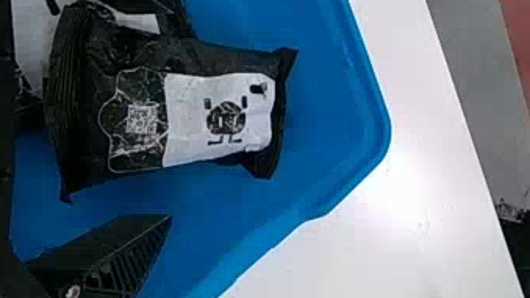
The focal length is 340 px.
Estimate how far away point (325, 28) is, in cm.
20.2
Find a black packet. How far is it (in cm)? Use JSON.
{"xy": [163, 100], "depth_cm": 16.8}
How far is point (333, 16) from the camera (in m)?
0.201
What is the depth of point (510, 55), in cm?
209.5
